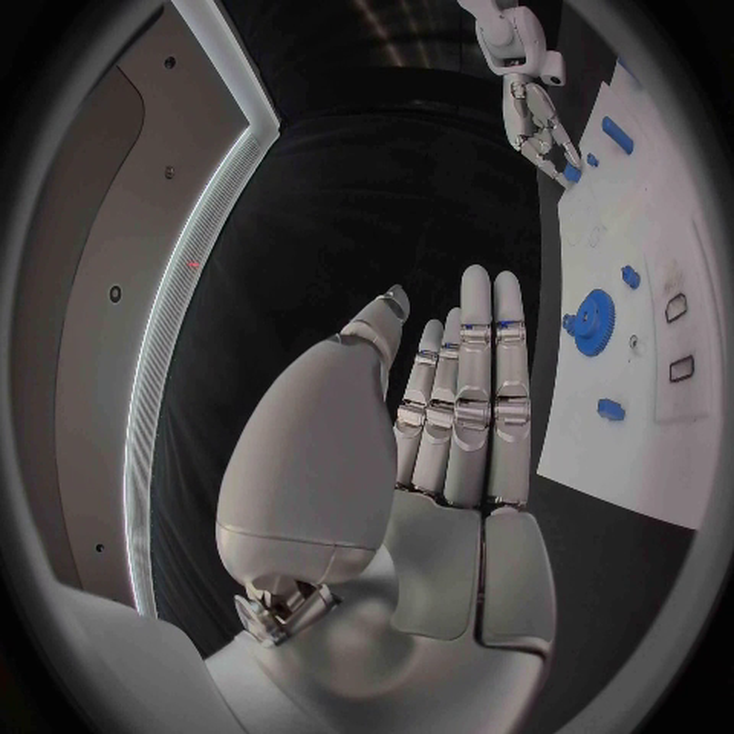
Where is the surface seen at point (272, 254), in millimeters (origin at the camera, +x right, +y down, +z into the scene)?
(-393, -366, 742)

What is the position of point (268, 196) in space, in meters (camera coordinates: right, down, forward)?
(-0.543, -0.731, 0.890)

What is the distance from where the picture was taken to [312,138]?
0.94m

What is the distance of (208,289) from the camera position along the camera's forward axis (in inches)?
34.03

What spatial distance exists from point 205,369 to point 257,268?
1.339 ft

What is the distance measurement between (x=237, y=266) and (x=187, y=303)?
18.70 inches

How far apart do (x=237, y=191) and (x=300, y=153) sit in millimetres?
467

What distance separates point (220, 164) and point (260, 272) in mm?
877

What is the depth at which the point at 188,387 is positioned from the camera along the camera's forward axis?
0.74m

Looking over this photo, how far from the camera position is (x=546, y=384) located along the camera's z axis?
227mm

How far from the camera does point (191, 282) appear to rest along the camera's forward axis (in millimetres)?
914

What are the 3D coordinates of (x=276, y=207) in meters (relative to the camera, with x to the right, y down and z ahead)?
(-0.454, -0.619, 0.831)

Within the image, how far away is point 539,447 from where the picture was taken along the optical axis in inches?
8.30

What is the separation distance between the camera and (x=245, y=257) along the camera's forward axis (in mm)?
803

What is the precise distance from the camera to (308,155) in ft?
2.91

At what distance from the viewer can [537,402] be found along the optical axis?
0.764 feet
